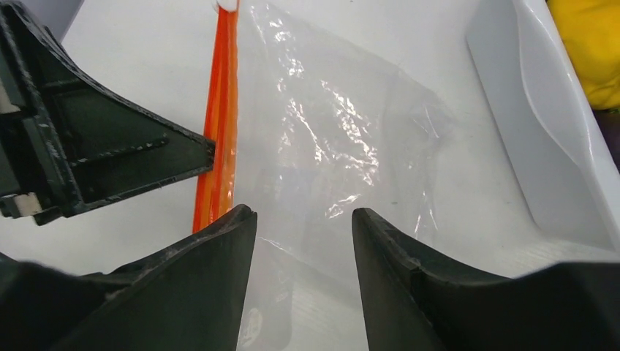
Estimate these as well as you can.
pixel (118, 69) vs pixel (445, 88) nearer: pixel (445, 88)
pixel (115, 161) camera distance (centimeters): 17
nearest to cam (pixel (546, 190)|pixel (557, 76)): pixel (557, 76)
pixel (422, 178) camera depth (centimeters): 35
